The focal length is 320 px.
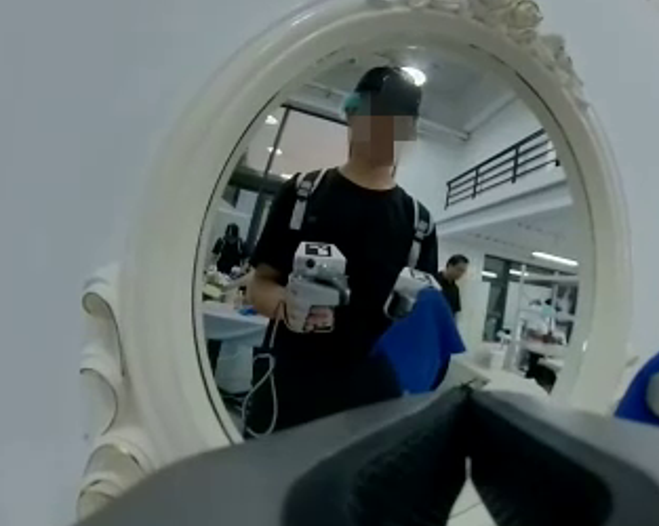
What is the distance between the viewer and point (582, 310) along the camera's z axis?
0.328 metres

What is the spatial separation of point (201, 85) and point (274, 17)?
9.1cm

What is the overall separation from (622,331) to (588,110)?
30.2 cm

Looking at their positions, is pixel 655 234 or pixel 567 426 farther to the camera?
pixel 655 234

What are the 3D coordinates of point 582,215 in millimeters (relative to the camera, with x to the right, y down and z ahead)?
(328, -60, 326)

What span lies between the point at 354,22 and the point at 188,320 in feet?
1.007

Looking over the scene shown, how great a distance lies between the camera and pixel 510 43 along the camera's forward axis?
0.904 ft

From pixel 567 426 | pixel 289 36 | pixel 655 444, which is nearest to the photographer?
pixel 655 444

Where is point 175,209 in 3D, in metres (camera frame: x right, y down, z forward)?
(-0.122, -0.040, 0.259)

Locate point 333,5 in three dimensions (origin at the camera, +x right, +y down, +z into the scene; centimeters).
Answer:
(-1.5, -24.3, 26.0)

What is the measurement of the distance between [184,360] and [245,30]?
0.938ft

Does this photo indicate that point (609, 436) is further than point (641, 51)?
No

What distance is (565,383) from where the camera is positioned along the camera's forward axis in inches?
13.03

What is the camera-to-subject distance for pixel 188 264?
0.916ft

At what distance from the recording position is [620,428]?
0.177 ft

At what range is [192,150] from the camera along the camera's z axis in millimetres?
254

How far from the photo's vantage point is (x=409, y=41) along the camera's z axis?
0.998ft

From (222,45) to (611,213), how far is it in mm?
473

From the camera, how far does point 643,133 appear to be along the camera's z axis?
0.328m

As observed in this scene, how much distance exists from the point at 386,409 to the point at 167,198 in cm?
23.3

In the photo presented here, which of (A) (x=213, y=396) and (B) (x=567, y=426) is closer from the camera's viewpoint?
(B) (x=567, y=426)

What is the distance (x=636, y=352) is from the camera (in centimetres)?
30.1

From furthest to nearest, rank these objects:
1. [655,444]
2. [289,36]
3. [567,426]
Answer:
1. [289,36]
2. [567,426]
3. [655,444]
